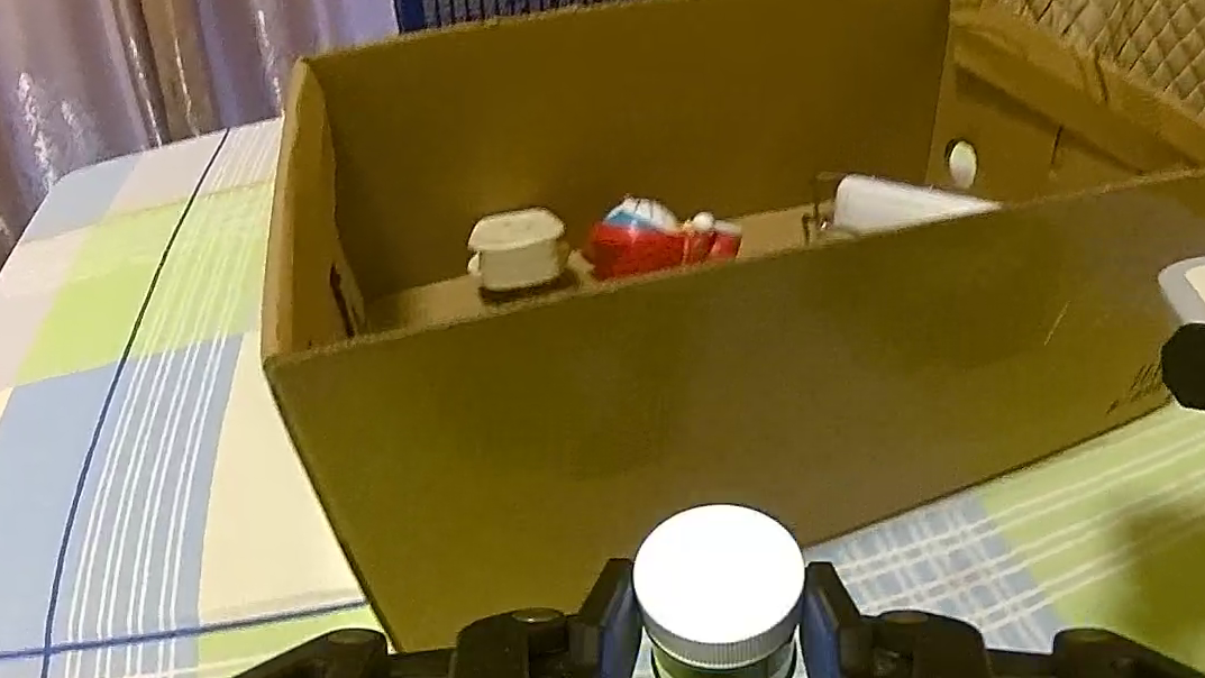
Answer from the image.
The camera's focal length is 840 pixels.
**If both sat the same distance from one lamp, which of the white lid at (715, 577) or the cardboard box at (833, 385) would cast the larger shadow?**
The cardboard box

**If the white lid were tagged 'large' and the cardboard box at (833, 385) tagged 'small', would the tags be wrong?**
Yes

